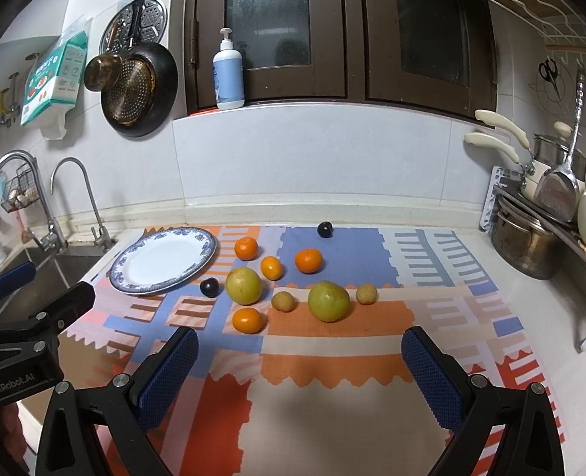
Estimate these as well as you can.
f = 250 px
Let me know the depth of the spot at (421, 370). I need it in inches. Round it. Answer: 3 in
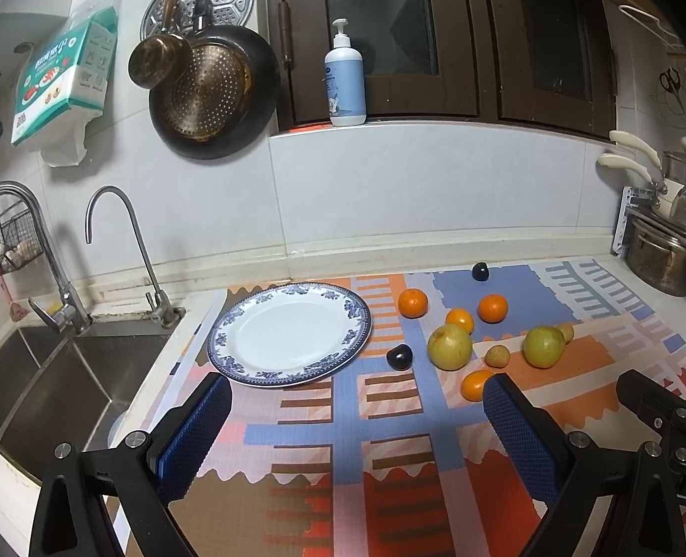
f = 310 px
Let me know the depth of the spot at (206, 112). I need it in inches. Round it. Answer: 14 in
